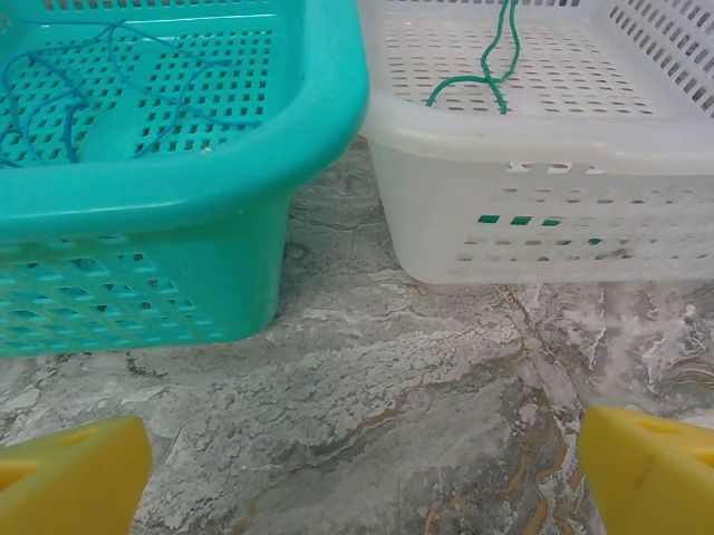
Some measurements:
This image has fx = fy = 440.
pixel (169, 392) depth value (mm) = 159
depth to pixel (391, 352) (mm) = 173
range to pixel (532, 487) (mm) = 144
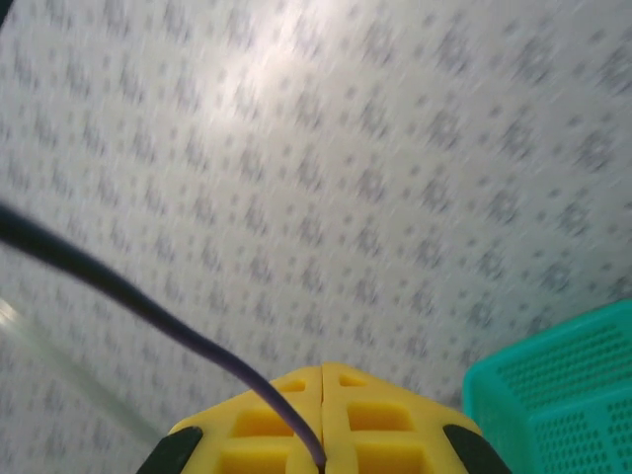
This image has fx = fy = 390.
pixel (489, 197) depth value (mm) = 498
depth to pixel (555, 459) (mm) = 501
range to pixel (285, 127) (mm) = 518
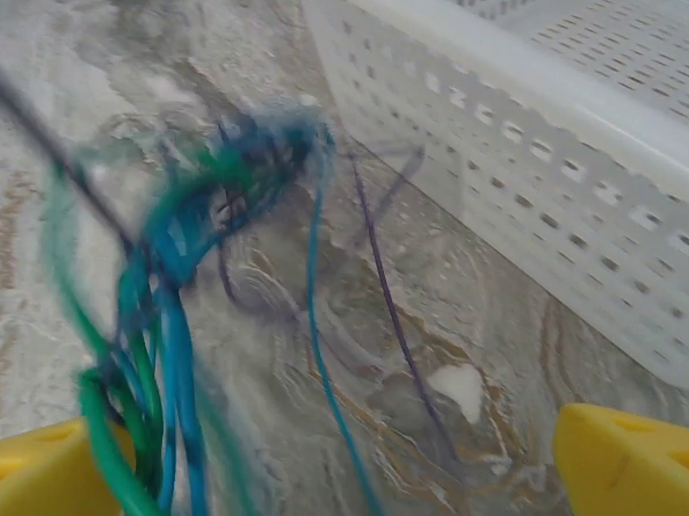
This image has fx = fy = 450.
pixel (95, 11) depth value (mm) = 311
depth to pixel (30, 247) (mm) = 194
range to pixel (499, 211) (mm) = 167
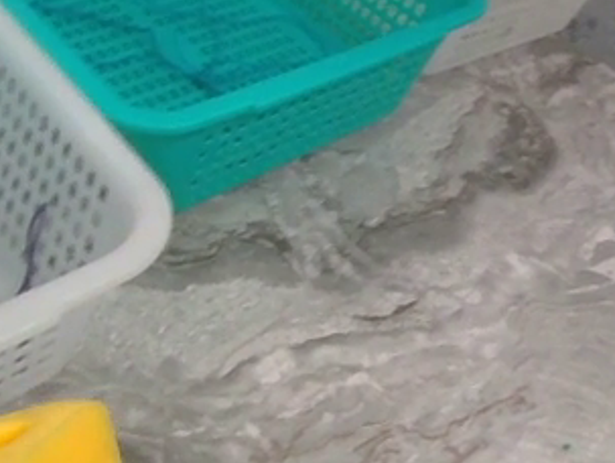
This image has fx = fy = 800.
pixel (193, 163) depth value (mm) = 426
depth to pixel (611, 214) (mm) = 535
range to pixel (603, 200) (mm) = 543
